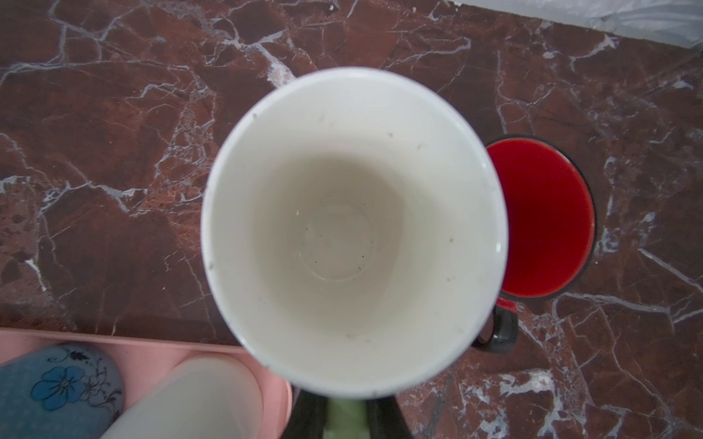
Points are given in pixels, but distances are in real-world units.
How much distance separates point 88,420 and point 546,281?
0.986ft

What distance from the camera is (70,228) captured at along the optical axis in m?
0.197

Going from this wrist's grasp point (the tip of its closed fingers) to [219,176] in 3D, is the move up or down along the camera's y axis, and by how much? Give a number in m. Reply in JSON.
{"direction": "up", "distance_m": 0.061}

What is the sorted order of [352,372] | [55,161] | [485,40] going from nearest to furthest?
[352,372]
[55,161]
[485,40]

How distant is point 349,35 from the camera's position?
23.2 cm

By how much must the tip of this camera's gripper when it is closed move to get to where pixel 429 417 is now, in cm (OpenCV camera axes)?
(7.4, 10.3, 11.3)

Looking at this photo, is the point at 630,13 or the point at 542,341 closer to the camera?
the point at 542,341

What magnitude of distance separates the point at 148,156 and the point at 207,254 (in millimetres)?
201

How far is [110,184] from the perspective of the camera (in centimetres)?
20.3

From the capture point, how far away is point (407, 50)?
23.5 cm

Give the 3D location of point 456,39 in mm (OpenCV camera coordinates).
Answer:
(112, -166, 241)

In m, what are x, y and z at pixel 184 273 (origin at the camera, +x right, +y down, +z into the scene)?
(-0.128, 0.039, 0.201)

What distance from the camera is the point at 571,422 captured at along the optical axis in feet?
0.712

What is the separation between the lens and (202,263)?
0.203m

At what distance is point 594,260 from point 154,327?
0.391 meters

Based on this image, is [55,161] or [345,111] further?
[55,161]

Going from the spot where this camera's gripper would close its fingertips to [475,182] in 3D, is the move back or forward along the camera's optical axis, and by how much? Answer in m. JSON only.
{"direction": "back", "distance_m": 0.030}

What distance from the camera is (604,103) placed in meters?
0.249

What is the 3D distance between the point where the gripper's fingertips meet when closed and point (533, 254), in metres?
0.152

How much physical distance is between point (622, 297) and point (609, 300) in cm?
1.5

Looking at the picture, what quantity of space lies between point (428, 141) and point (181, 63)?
24.6cm

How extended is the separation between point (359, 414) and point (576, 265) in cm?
15.0

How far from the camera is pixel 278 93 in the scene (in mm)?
64

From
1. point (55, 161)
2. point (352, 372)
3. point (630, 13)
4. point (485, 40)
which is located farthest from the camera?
point (630, 13)

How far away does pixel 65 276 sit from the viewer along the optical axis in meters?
0.194

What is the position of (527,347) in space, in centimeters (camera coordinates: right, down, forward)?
(16.5, 10.5, 22.0)

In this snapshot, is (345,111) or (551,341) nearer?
(345,111)
